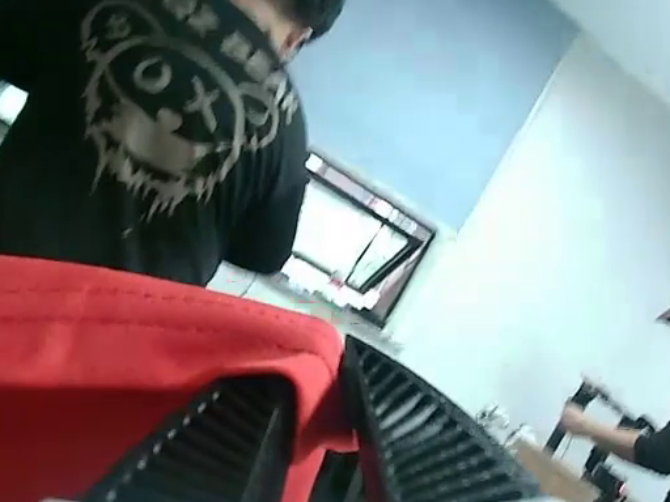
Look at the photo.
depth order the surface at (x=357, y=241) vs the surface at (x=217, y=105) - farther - The surface at (x=357, y=241)
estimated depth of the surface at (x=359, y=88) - 2.24 meters
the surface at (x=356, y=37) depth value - 2.23 meters
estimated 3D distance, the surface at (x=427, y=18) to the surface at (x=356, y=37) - 0.30 meters
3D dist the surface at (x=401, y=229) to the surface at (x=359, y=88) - 0.56 meters
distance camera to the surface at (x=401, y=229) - 2.30 meters
